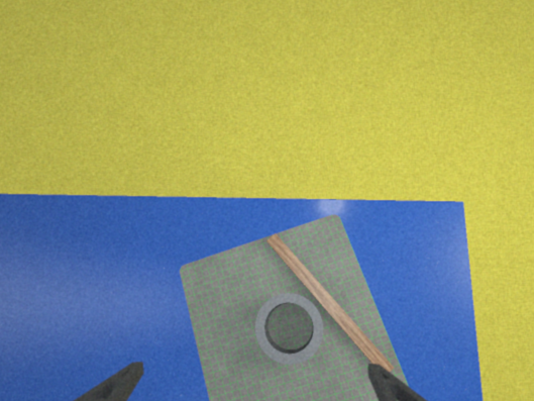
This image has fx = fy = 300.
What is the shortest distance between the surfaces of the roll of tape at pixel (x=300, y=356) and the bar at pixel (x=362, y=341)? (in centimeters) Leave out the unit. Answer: 1.1
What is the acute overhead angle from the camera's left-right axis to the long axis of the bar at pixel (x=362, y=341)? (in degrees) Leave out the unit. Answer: 50
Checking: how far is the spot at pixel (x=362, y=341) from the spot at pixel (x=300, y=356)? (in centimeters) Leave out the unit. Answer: 10.7
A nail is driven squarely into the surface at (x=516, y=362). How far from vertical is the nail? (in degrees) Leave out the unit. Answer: 0
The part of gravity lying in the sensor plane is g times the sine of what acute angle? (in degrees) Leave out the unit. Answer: 21
